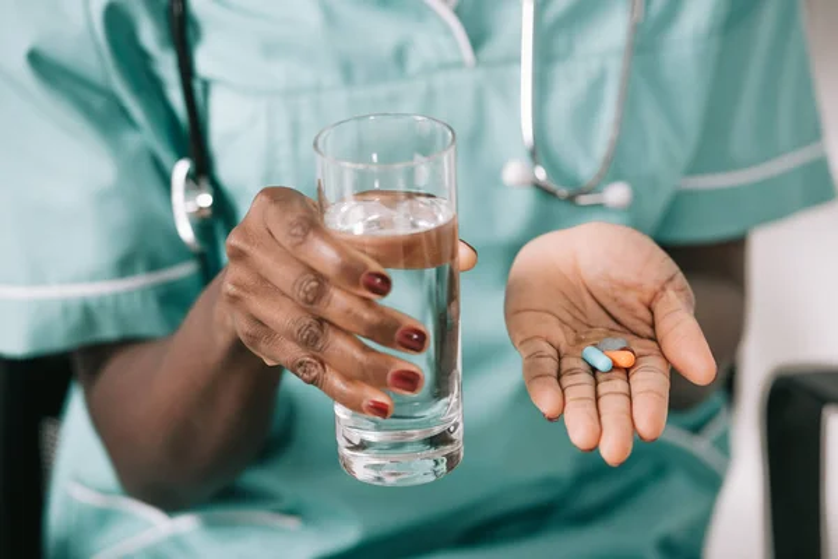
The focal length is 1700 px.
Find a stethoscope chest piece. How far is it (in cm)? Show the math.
Location: (190, 204)
Edges: (185, 158), (196, 252)
Size in the image = sqrt((196 - 185)^2 + (252 - 158)^2) = 95 px
Real size ≈ 4.8 cm
Distance from the camera = focal length * real size / size in the image = 1700 * 4.8 / 95 = 85.9 cm
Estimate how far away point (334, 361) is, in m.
0.632
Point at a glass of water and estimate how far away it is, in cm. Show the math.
Location: (423, 271)
Edges: (387, 115), (415, 484)
Size in the image = sqrt((415 - 387)^2 + (484 - 115)^2) = 370 px
Real size ≈ 14.0 cm
Distance from the camera = focal length * real size / size in the image = 1700 * 14.0 / 370 = 64.3 cm
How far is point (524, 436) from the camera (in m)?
0.921
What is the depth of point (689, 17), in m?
0.908
